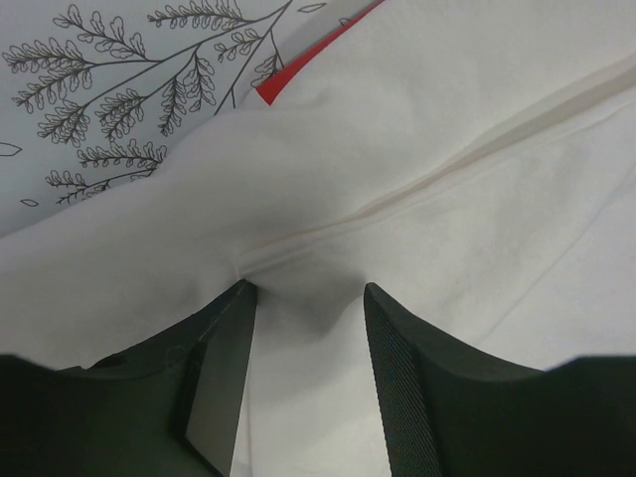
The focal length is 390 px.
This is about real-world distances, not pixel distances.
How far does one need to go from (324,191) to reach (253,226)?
0.028 meters

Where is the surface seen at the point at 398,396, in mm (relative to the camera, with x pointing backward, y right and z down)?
(-88, 20, 35)

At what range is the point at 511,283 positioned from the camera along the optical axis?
178 millimetres

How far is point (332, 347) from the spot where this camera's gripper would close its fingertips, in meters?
0.036

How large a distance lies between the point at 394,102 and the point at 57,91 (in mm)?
102

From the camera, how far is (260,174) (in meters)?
0.128

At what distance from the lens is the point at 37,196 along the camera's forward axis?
0.403ft

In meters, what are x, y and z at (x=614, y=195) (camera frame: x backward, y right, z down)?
(-0.163, 0.129, -0.020)

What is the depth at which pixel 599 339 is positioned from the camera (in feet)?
0.688

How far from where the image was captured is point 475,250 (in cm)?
16.5

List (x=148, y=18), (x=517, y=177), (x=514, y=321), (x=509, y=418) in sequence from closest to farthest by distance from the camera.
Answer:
(x=509, y=418), (x=148, y=18), (x=517, y=177), (x=514, y=321)

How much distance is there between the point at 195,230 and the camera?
0.439 ft

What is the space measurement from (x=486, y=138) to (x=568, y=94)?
0.107 ft

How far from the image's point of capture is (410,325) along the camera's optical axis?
0.099m

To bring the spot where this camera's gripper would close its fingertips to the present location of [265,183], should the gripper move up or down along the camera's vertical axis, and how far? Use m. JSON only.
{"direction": "up", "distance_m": 0.037}

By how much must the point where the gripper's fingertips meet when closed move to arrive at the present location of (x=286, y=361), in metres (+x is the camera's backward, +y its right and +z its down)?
(-0.020, -0.009, 0.034)

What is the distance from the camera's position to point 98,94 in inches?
4.43

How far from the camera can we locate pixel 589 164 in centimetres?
15.4

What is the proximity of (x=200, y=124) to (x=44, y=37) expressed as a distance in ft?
0.148

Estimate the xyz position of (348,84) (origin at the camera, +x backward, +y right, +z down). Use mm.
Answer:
(-123, 12, -50)

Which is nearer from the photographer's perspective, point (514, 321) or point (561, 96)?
point (561, 96)

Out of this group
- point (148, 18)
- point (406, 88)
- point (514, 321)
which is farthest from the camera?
point (514, 321)

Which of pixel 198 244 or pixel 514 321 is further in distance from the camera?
pixel 514 321

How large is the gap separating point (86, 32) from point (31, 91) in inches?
0.94

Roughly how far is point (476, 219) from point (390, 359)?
85 mm

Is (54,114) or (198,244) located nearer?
(54,114)

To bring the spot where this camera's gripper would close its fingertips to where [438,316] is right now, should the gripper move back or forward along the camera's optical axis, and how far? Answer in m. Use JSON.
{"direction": "forward", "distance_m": 0.029}
